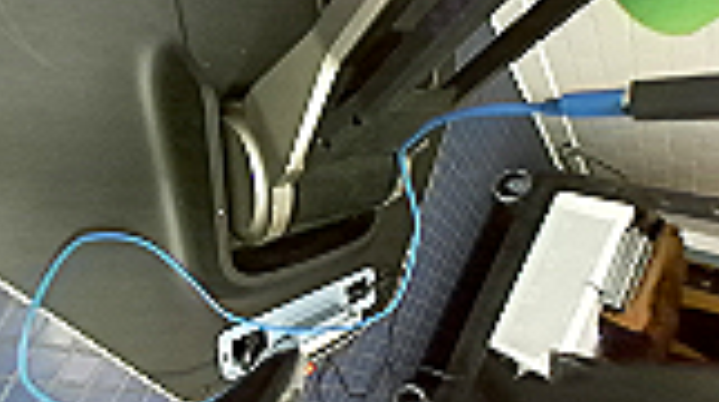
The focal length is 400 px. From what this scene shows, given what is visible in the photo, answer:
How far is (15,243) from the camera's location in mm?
276

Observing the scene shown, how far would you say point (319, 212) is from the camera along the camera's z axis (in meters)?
0.36

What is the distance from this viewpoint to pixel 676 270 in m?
1.29

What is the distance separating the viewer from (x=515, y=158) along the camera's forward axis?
5.121 feet

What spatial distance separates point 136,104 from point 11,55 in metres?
0.08

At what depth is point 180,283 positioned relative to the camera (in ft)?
1.17

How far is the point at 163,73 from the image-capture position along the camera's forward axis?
0.33 m

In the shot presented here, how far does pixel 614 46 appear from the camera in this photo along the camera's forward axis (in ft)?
3.69

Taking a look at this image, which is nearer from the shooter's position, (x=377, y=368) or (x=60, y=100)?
(x=60, y=100)

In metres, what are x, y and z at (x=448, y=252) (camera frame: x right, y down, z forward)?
(0.309, 0.178, 1.380)

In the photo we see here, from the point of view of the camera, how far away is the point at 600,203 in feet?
4.00

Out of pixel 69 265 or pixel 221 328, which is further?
pixel 221 328

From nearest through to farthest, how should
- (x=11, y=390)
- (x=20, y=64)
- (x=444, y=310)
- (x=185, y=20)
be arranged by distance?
1. (x=20, y=64)
2. (x=185, y=20)
3. (x=11, y=390)
4. (x=444, y=310)

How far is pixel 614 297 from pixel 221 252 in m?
1.16

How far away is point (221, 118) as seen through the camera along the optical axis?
328 mm

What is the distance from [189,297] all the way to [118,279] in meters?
0.06

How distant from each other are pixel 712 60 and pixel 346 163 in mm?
1159

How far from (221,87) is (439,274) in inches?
44.10

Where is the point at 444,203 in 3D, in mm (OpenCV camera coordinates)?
(276, 8, 1300)

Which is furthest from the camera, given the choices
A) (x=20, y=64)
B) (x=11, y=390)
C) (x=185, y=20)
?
(x=11, y=390)

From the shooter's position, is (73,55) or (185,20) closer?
(73,55)

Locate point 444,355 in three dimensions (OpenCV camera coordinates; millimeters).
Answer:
(321, 584, 1495)

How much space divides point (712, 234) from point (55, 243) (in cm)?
176.1
